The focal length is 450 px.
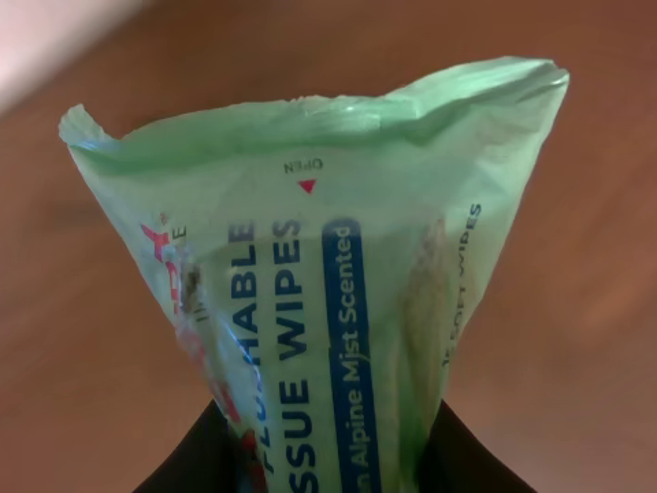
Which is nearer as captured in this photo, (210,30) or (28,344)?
(28,344)

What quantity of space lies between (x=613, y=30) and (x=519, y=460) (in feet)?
0.92

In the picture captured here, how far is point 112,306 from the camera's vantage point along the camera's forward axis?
262mm

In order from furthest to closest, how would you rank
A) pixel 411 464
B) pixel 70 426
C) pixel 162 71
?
pixel 162 71 → pixel 70 426 → pixel 411 464

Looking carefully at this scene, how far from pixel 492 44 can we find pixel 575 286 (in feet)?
0.54

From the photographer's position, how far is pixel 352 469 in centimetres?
5.8

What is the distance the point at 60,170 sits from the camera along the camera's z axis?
0.27m

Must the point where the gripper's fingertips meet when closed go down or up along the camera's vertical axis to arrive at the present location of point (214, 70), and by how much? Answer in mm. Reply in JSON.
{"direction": "up", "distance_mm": 147}

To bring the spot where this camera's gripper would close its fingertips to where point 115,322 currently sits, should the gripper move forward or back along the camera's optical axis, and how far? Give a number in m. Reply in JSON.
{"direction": "forward", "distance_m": 0.167}

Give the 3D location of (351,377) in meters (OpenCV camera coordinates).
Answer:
(0.003, 0.019, 0.064)

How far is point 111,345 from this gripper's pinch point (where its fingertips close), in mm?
210

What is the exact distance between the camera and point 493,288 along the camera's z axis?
10.78 inches

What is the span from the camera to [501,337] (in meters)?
0.27

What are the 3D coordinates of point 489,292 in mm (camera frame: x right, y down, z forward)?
(98, 28, 273)

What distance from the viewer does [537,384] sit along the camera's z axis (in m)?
0.27

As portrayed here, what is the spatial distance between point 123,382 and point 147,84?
0.18 meters

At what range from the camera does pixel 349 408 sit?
6.2 centimetres

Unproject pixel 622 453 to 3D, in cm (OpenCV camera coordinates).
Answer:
(17.5, 12.4, 26.9)

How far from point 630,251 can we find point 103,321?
0.33m

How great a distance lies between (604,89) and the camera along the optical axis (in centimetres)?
29.0

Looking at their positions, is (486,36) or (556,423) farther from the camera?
(486,36)

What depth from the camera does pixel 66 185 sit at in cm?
26.8

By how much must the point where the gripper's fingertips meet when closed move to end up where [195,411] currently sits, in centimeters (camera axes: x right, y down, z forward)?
(-7.6, 6.3, 16.5)

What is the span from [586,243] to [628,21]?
5.98 inches

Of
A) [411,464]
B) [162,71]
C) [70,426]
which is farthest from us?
[162,71]

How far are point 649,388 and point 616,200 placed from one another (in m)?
0.12
